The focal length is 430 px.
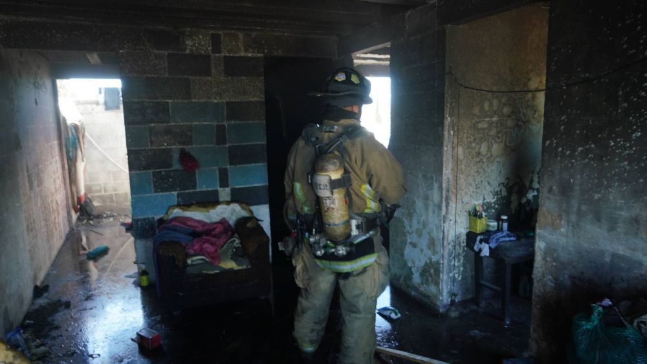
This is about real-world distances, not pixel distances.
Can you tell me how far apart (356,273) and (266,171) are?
2.53m

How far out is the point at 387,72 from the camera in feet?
25.2

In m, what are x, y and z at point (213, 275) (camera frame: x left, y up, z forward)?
(0.99, -0.84, 3.85)

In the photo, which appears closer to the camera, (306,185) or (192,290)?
(306,185)

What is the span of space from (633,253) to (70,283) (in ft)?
16.7

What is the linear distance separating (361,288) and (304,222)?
58cm

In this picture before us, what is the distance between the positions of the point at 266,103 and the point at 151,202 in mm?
1809

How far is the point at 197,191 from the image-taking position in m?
4.72

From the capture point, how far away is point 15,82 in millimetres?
4402

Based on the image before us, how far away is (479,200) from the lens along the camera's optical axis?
3.76 meters

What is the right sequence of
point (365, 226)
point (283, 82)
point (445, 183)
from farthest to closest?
point (283, 82) > point (445, 183) > point (365, 226)

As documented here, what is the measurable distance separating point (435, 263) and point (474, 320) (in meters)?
0.56

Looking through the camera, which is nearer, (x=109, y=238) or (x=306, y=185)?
(x=306, y=185)

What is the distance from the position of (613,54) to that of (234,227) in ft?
11.5

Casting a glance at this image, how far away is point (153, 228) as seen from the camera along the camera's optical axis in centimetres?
461

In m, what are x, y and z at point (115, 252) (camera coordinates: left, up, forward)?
(2.83, -0.96, 5.84)

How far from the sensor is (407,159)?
13.1 ft

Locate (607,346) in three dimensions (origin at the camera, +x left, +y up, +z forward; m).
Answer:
(-1.28, -0.74, 1.93)

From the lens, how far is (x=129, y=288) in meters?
4.56

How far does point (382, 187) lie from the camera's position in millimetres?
2754

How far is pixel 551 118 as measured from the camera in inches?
99.4

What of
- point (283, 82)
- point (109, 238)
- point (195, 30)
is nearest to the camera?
point (195, 30)

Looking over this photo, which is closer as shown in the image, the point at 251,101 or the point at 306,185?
the point at 306,185
